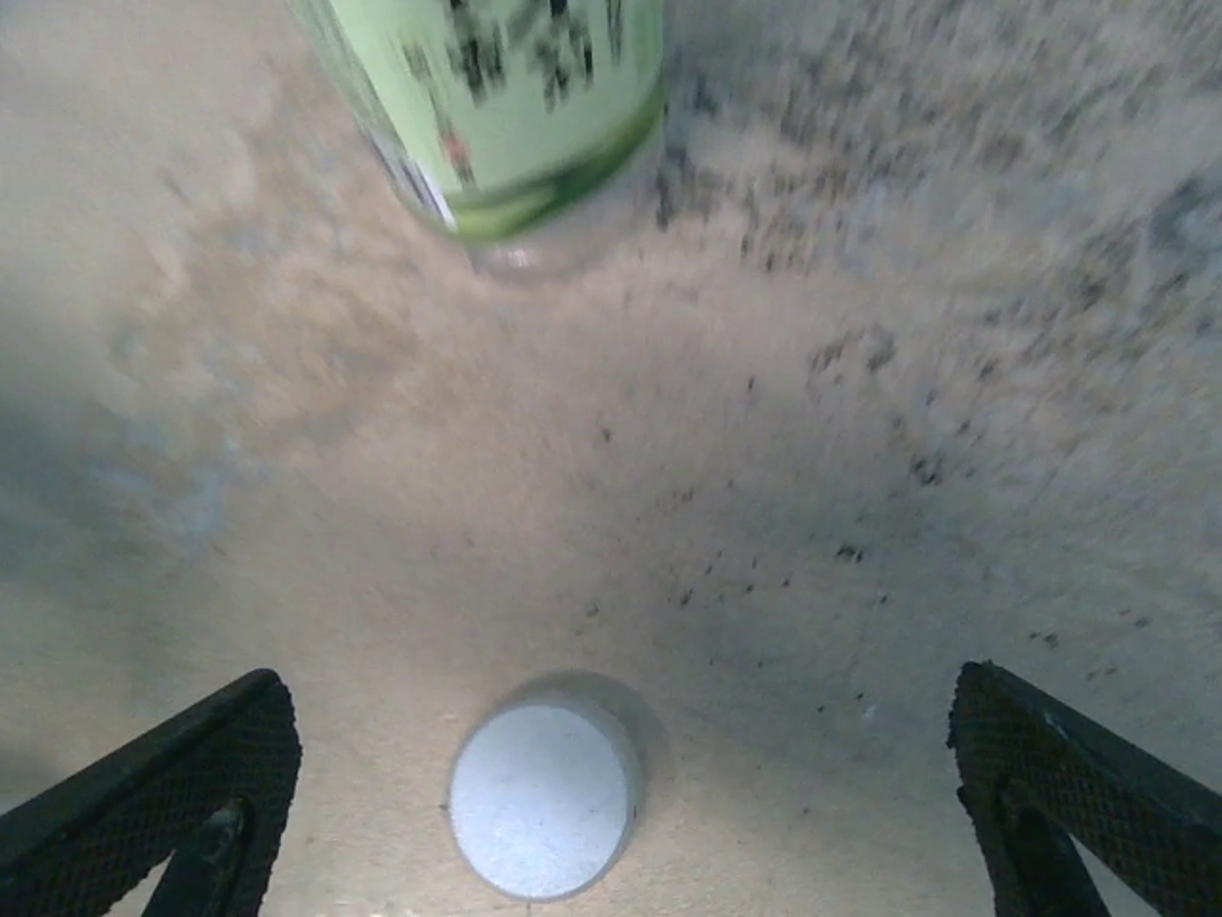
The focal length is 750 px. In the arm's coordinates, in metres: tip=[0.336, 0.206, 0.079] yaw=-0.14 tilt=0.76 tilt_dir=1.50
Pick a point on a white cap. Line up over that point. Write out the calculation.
White cap: pixel (545, 799)
Spot straight below the gripper: (648, 690)
Offset right in the picture ≈ -0.020 m
Offset up in the picture ≈ -0.021 m
Picture right, in the arm's axes = (cos(yaw), sin(yaw)) = (cos(-0.14), sin(-0.14)) = (0.990, -0.140)
Picture up, in the arm's axes = (-sin(yaw), cos(yaw)) = (0.140, 0.990)
Move = offset right × picture right + offset up × picture up = -0.020 × (0.990, -0.140) + (-0.021) × (0.140, 0.990) = (-0.023, -0.018) m
Target = tip + move = (0.336, 0.206) + (-0.023, -0.018) = (0.313, 0.188) m
Distance to move = √((-0.023)² + (-0.018)²) = 0.029 m
Lined up to begin with (within 0.02 m)? 0.029 ≥ 0.02, so no
